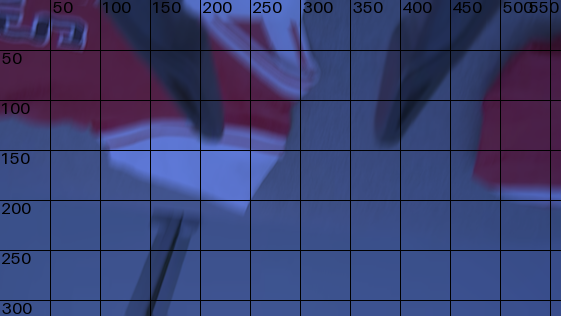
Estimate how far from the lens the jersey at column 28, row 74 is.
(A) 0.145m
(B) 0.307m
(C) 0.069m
(B) 0.307m
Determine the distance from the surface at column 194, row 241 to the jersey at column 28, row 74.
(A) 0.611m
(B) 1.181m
(A) 0.611m
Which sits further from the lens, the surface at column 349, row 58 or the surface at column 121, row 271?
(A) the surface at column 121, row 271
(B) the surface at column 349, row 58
(A) the surface at column 121, row 271
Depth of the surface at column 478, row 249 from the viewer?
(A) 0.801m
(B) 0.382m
(A) 0.801m
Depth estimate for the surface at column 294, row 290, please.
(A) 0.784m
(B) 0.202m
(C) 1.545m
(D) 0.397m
(A) 0.784m
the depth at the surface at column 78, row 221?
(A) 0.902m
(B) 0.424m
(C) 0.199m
(A) 0.902m
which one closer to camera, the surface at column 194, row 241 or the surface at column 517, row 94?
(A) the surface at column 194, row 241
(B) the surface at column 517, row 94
(B) the surface at column 517, row 94
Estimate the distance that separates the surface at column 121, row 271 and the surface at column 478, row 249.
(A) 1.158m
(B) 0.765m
(B) 0.765m
